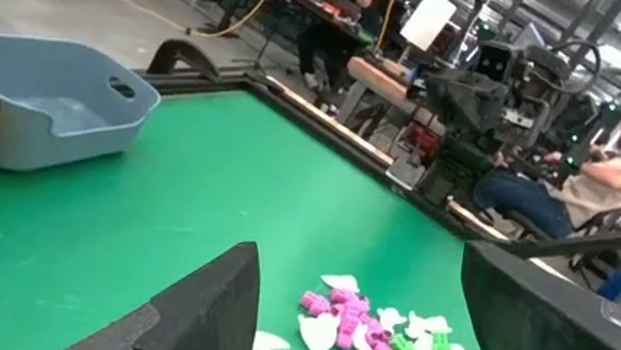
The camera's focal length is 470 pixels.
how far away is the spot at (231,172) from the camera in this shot Its depth is about 52.0 centimetres.
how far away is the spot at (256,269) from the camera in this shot Its depth is about 9.8 centimetres.
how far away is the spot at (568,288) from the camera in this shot Its depth is about 7.8 centimetres.
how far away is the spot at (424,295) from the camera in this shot Its depth is about 50.9 centimetres.
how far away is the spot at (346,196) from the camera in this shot Its depth is about 63.5 centimetres.
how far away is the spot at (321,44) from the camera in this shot Its depth is about 407.9 centimetres.
